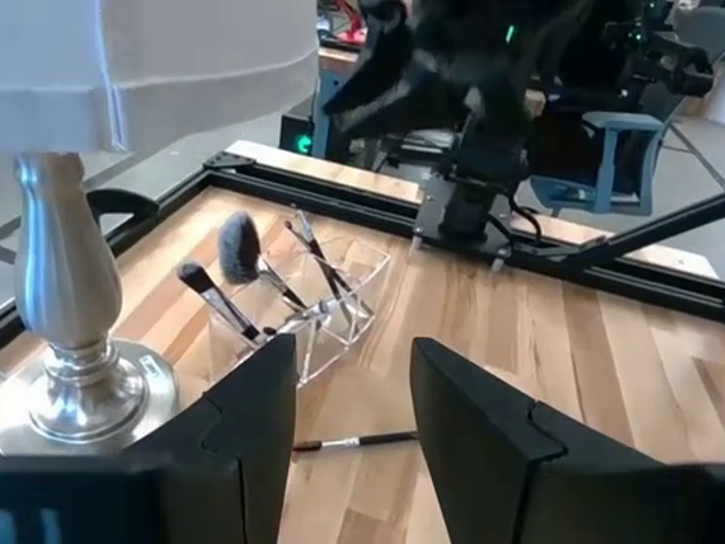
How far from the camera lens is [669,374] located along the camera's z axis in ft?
1.736

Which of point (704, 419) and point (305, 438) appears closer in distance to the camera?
point (305, 438)

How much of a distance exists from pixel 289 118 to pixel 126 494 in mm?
2131

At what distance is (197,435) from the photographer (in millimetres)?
60

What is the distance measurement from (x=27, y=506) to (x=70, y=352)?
0.300m

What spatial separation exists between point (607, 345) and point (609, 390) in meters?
0.075

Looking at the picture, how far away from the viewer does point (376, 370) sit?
45.7 centimetres

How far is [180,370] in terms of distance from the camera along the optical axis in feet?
1.351

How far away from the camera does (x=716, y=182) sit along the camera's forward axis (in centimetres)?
339.2

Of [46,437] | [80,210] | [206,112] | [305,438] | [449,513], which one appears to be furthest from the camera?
[305,438]

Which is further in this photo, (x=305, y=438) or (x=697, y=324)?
(x=697, y=324)

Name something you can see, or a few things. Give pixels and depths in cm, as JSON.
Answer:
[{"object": "fluffy black brush", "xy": [236, 248], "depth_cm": 35.9}]

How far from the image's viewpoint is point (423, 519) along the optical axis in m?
0.346

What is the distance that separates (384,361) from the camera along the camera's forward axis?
0.468 meters

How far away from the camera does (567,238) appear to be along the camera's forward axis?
70.5 cm

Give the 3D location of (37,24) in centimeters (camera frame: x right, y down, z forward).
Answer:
(-8.2, -6.3, 11.6)

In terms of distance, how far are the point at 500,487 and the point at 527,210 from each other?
75.1 cm

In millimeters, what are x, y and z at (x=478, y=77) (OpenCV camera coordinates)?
(73, -125, 321)
